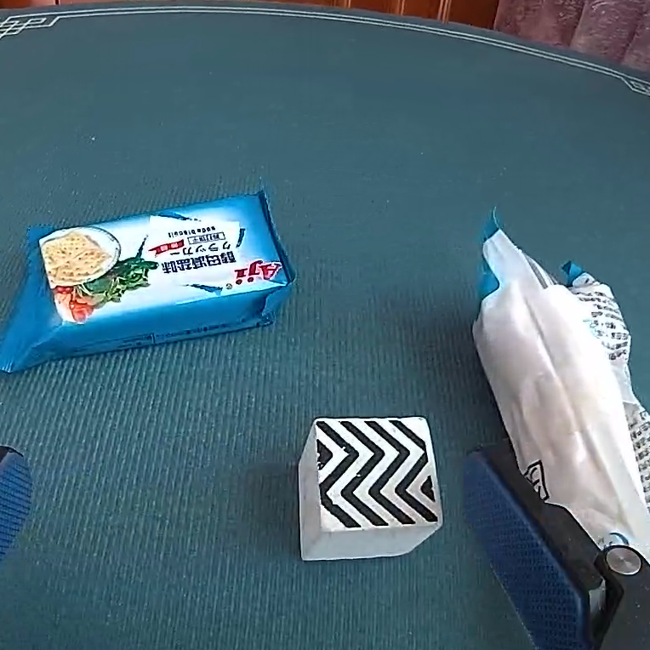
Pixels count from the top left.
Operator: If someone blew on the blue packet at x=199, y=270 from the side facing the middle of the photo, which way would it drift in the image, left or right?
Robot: left
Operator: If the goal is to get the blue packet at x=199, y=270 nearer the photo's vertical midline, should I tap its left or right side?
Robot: left
